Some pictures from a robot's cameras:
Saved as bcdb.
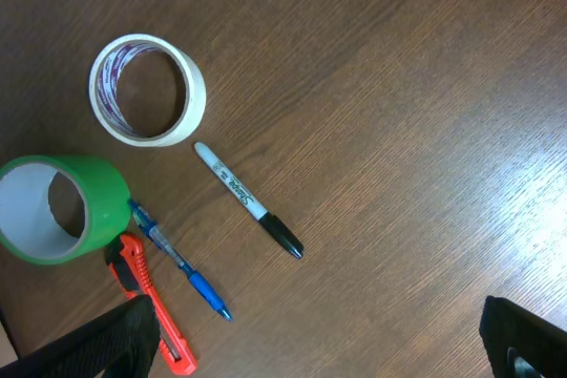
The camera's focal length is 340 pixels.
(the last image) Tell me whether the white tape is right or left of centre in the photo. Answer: left
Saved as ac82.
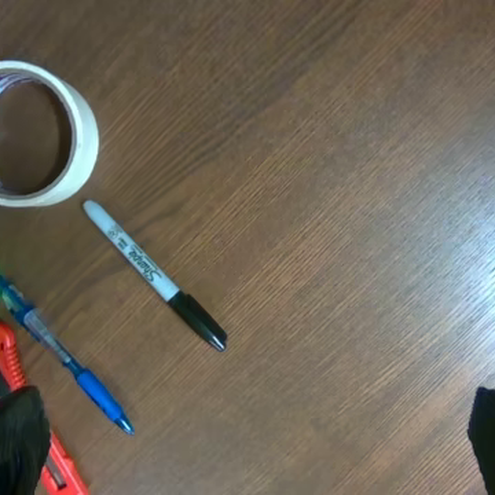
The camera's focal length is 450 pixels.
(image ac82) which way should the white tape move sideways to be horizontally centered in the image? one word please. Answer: right
